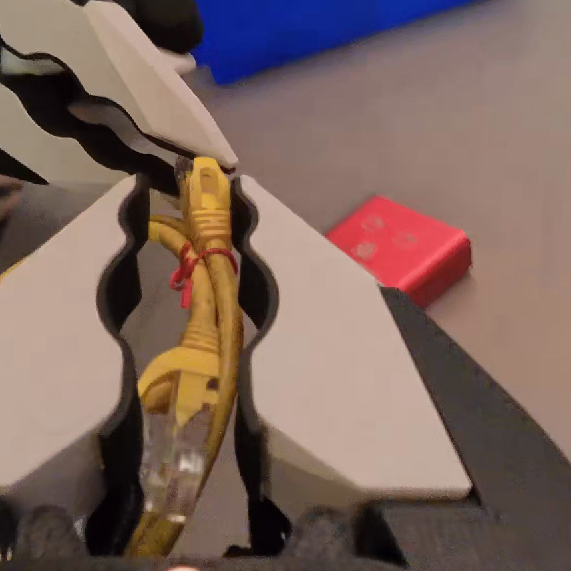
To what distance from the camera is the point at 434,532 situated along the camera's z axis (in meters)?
0.07

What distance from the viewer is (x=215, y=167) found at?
145 mm

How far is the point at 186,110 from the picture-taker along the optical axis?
0.15 metres

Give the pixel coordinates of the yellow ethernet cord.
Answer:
(205,285)

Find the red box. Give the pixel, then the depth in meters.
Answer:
(405, 251), 0.260 meters

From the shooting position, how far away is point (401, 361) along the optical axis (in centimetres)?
8.6

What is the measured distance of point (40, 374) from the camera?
0.242 feet

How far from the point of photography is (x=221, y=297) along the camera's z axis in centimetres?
12.7

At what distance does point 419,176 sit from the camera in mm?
329

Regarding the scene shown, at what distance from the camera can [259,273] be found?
0.331ft
